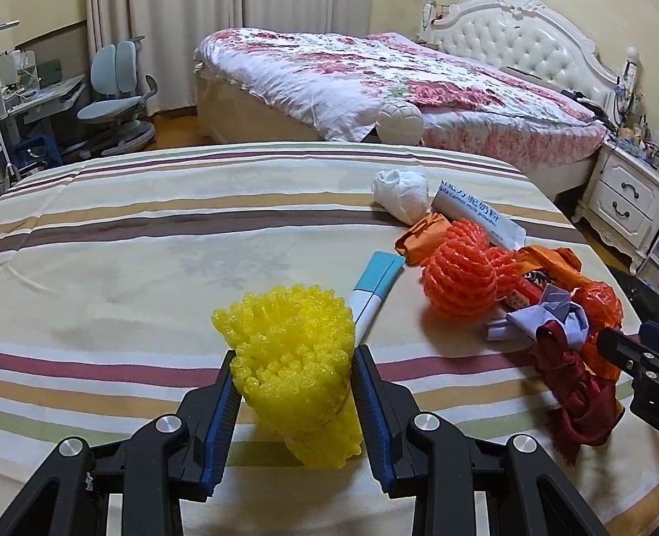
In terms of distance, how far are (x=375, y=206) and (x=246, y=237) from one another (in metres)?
0.118

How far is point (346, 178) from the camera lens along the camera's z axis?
334 mm

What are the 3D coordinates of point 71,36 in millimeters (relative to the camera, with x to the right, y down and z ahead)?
(-1867, -1788, 1509)

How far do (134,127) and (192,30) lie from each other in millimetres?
917

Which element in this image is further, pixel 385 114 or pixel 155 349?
pixel 385 114

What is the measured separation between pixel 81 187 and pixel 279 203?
247mm

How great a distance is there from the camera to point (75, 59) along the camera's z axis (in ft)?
5.374

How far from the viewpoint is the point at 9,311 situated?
166 mm

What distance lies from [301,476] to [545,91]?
1.933m

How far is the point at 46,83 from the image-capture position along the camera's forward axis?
1.575m

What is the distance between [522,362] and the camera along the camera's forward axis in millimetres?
180

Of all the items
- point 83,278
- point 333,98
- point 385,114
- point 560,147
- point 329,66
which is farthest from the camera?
point 560,147

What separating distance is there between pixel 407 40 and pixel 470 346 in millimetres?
2666

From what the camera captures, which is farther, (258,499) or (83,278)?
(83,278)

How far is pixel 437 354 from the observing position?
182 mm

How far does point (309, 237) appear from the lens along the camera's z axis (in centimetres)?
25.4

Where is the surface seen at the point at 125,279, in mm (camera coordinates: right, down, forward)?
(-143, 8, 206)

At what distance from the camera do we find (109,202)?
0.282 meters

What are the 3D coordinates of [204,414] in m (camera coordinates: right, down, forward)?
(-0.033, 0.039, 0.079)

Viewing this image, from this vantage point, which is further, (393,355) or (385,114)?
(385,114)

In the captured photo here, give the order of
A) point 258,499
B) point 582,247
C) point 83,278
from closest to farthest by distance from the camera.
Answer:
point 258,499 → point 83,278 → point 582,247

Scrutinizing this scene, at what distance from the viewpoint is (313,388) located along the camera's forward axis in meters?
0.096

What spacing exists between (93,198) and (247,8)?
274.2cm
